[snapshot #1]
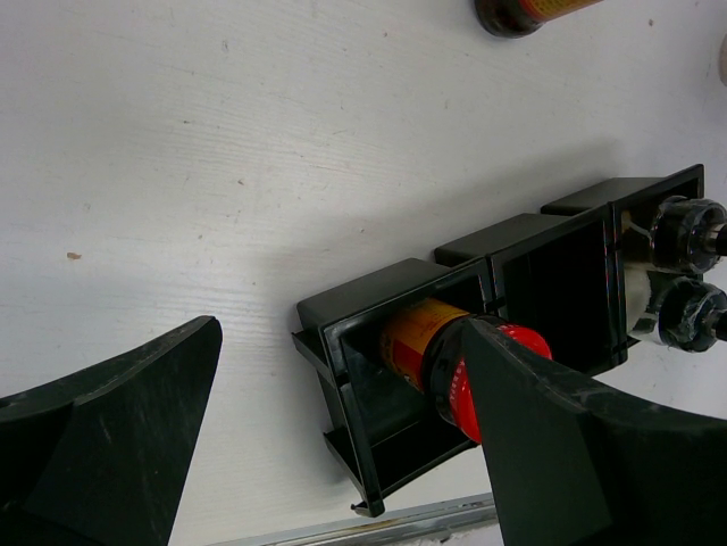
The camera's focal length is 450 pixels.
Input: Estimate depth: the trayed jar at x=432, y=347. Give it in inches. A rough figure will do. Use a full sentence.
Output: Relative to the camera, the trayed jar at x=432, y=347 sits at a depth of 10 in.
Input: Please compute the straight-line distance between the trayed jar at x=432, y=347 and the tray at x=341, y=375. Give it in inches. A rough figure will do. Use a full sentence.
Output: In the real scene, the trayed jar at x=432, y=347 and the tray at x=341, y=375 are separated by 2 in, point to point.
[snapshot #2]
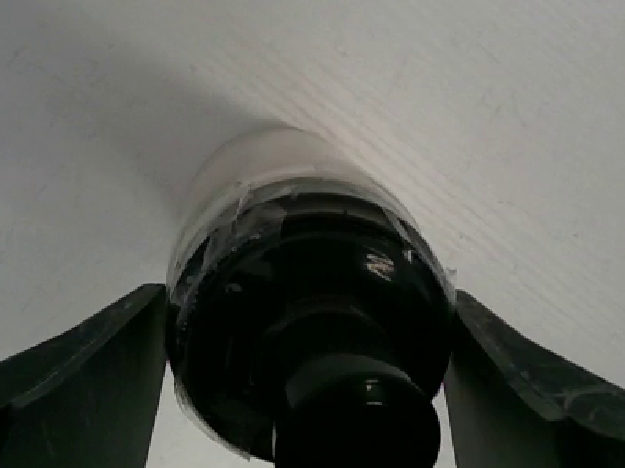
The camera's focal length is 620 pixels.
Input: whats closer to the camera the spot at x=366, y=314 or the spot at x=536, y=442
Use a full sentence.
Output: Of the spot at x=366, y=314 and the spot at x=536, y=442, the shallower in depth is the spot at x=536, y=442.
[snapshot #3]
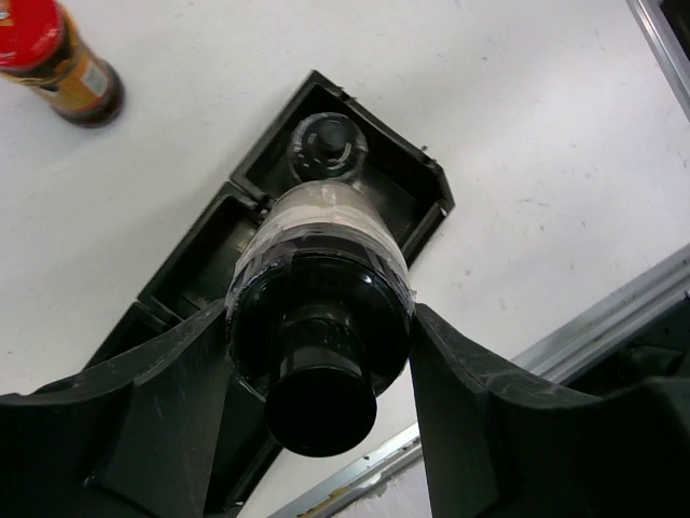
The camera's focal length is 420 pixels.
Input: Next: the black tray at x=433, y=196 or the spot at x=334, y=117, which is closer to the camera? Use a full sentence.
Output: Weighing the black tray at x=433, y=196 against the spot at x=334, y=117 for camera distance, the nearer is the spot at x=334, y=117.
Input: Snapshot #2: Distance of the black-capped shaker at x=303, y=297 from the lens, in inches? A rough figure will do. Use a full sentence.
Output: Seen from the camera, the black-capped shaker at x=303, y=297 lies at a depth of 5 in.
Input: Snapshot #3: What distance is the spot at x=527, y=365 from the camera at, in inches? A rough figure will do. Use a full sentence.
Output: The spot at x=527, y=365 sits 18 in from the camera.
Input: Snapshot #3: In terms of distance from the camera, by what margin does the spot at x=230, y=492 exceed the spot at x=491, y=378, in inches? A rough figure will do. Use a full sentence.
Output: Depth-wise, the spot at x=230, y=492 exceeds the spot at x=491, y=378 by 11 in.
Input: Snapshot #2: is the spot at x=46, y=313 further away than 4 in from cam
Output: yep
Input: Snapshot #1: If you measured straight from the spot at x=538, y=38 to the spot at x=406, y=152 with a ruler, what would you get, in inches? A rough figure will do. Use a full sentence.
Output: The spot at x=406, y=152 lies at a distance from the spot at x=538, y=38 of about 6 in.
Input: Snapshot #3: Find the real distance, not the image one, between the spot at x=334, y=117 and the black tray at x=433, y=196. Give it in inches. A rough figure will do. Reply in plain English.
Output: Straight-line distance, the spot at x=334, y=117 to the black tray at x=433, y=196: 6 in.
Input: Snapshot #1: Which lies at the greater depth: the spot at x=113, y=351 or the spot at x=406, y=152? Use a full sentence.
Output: Of the spot at x=113, y=351 and the spot at x=406, y=152, the more remote from the camera is the spot at x=406, y=152.
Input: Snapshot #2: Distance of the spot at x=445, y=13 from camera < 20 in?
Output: yep
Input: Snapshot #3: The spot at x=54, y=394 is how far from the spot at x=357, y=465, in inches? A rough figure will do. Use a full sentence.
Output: The estimated distance from the spot at x=54, y=394 to the spot at x=357, y=465 is 16 in.
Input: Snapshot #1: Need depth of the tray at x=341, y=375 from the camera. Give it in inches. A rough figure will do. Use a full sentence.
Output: The camera is separated from the tray at x=341, y=375 by 10 in.
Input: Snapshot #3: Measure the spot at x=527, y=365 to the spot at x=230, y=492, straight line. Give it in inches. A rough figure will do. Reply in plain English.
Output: Straight-line distance, the spot at x=527, y=365 to the spot at x=230, y=492: 13 in.
